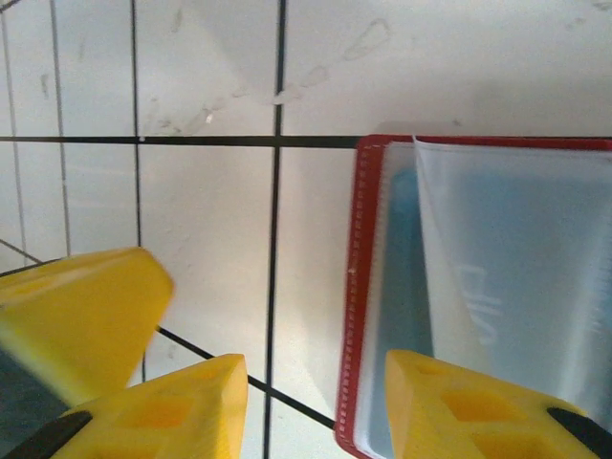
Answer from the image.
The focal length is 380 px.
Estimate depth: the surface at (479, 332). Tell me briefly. Roughly 91 millimetres.
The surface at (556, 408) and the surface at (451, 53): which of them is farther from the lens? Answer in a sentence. The surface at (451, 53) is the farther one.
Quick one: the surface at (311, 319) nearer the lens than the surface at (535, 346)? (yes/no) No
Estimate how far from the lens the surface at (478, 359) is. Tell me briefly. 92 millimetres or so.
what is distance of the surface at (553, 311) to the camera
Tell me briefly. Roughly 80 millimetres.
